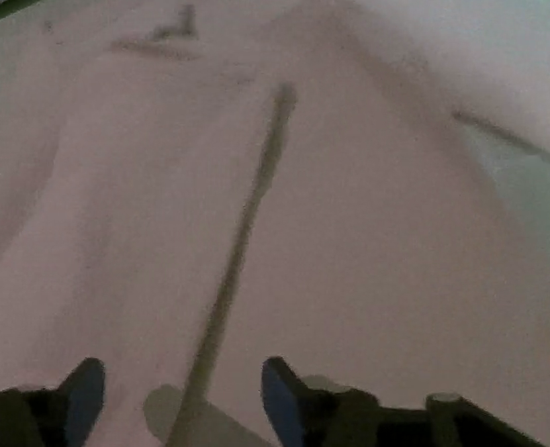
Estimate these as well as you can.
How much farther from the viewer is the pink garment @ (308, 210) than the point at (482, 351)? That's about 1.8 inches.
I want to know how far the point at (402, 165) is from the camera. Estimated at 8.7 inches.
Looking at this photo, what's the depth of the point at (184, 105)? Estimated at 10.4 inches.
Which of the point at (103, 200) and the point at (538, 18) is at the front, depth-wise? The point at (103, 200) is closer to the camera.
